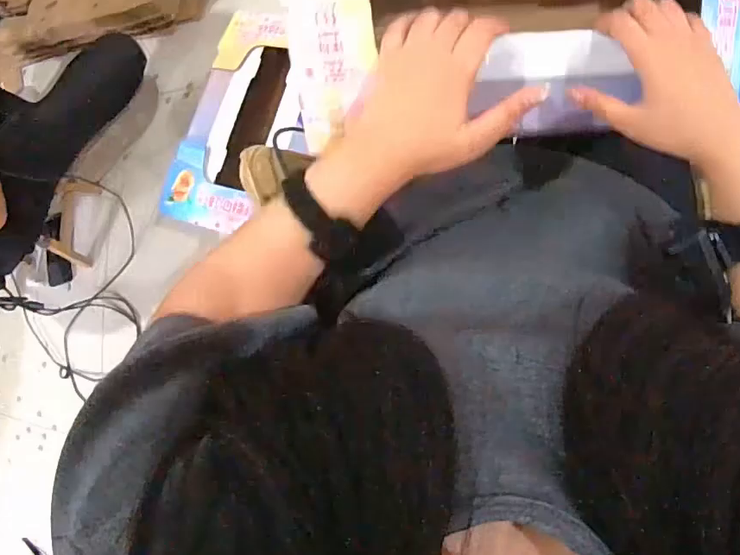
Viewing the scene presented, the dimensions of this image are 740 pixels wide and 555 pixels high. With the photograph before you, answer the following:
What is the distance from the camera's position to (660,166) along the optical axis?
0.38 m

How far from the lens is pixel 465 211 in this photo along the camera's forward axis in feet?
1.47

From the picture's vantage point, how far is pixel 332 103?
39.9cm

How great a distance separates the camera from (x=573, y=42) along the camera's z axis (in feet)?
1.19

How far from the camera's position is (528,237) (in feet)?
1.29

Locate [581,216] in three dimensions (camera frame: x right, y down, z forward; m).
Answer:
(0.171, -0.046, 0.405)

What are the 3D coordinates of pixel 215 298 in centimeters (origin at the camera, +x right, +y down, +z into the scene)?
(-11.0, 1.7, 36.9)

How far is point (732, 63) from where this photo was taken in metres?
0.34

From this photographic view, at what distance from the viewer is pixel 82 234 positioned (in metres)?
1.05

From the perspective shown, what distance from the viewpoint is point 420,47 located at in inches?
13.61

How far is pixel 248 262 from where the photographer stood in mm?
364
